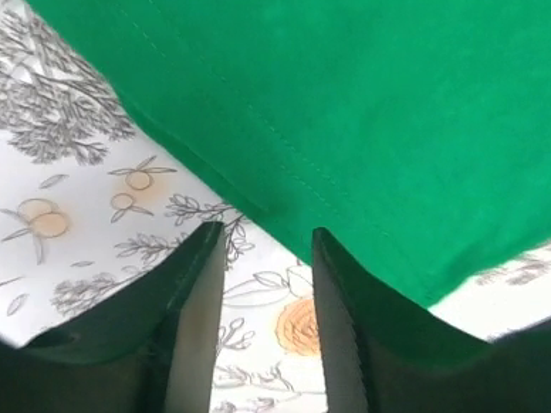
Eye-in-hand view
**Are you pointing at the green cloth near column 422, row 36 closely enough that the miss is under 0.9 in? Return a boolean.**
false

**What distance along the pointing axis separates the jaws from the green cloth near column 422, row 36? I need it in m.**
The green cloth near column 422, row 36: 0.035 m.

